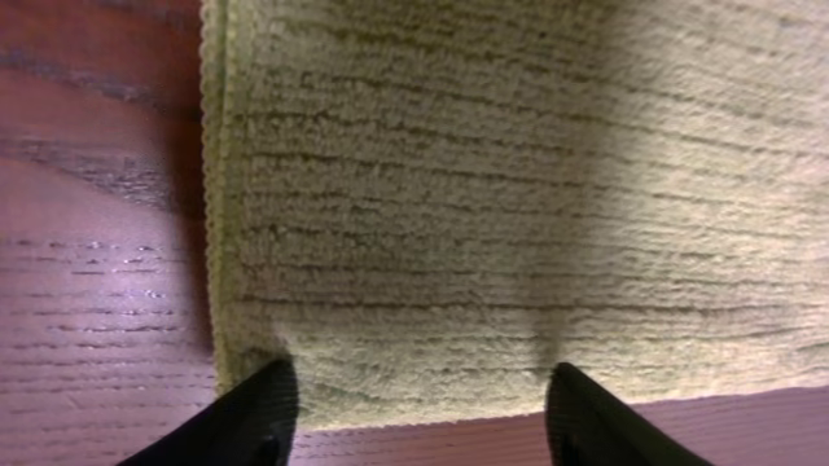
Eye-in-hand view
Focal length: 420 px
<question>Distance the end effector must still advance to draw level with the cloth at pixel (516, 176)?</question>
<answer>1.9 centimeters</answer>
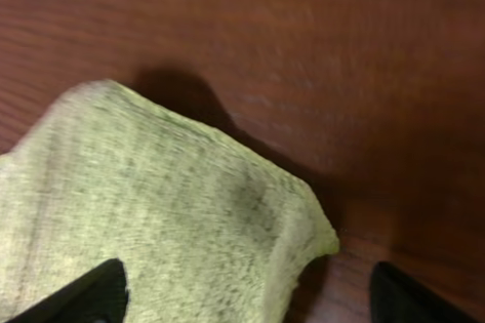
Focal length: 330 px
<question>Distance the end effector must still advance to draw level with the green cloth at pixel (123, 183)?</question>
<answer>5.6 centimeters</answer>
